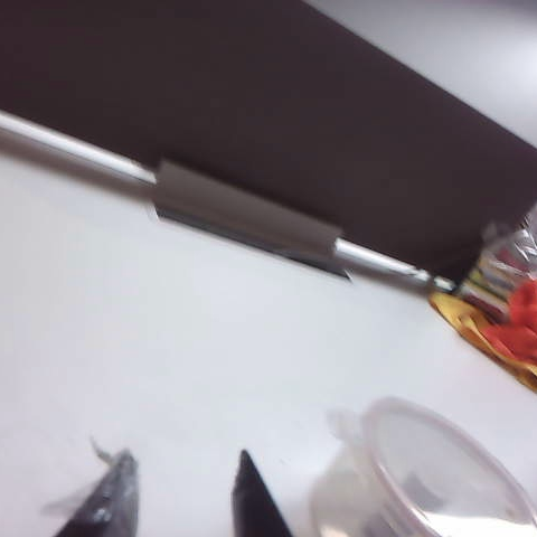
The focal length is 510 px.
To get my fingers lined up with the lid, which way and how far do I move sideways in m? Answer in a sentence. The side offset from the fingertips to the lid works out to 0.166 meters to the right.
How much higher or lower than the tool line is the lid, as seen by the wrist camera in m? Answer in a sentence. Seen from the wrist camera, the lid sits off the gripper axis vertically, at 0.252 meters down.
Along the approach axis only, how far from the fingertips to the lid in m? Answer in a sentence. Moving straight along its axis, the tool tip reaches the level of the lid after 0.193 meters.
